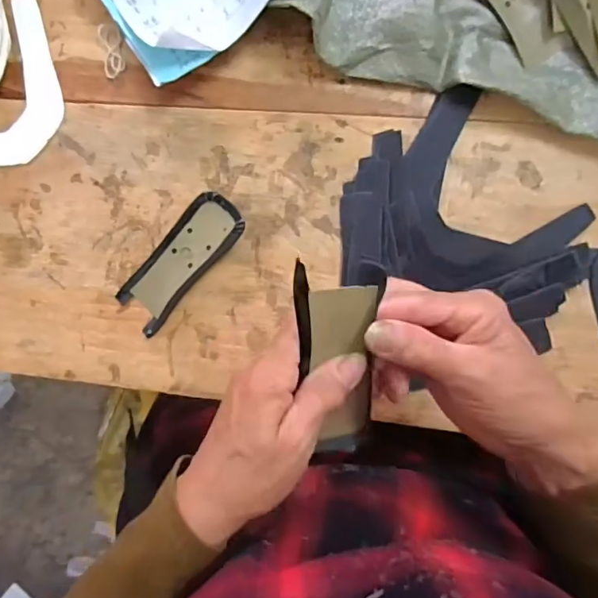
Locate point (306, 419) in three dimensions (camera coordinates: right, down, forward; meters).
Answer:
(0.001, 0.062, 0.266)

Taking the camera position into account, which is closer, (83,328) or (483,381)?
(483,381)

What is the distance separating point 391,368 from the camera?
29.6cm

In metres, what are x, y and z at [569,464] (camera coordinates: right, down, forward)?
(0.134, 0.083, 0.286)

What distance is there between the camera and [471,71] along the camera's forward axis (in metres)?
0.380

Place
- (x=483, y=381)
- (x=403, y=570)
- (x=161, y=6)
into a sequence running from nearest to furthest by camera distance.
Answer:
(x=403, y=570), (x=483, y=381), (x=161, y=6)

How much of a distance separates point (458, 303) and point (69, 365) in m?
0.295

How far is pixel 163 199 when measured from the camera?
390 millimetres

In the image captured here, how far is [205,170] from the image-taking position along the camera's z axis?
0.391 metres

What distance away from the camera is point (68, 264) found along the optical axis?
38.3cm

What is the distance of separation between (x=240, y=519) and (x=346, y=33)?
1.151 feet

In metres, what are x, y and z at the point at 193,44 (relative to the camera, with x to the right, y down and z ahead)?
(-0.082, -0.195, 0.356)

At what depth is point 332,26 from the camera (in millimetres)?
390

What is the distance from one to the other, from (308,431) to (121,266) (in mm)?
217

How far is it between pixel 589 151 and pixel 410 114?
13.1 cm

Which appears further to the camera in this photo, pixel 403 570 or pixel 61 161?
pixel 61 161

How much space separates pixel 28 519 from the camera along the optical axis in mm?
1085

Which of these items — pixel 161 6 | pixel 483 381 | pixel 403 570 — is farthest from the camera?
pixel 161 6

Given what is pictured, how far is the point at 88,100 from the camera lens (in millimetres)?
391

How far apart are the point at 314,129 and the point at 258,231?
9.3 centimetres

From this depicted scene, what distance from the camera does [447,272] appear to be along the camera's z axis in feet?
1.303

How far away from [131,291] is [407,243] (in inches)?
8.70

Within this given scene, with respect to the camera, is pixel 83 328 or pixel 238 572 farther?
pixel 83 328
